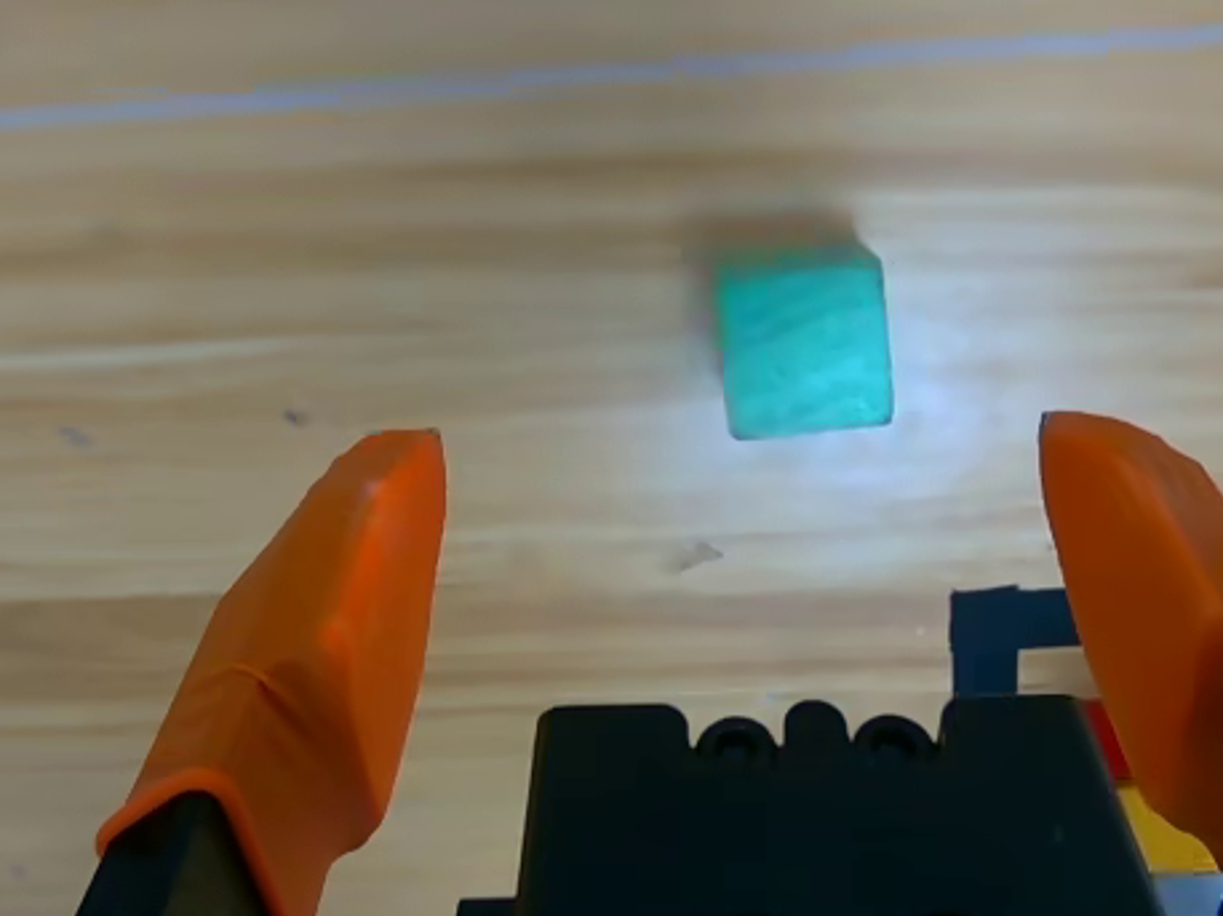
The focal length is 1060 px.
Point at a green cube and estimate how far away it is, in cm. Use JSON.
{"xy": [799, 345], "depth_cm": 25.0}
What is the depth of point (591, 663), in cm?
32.3
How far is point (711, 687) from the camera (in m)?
0.323
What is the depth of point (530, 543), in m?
0.312
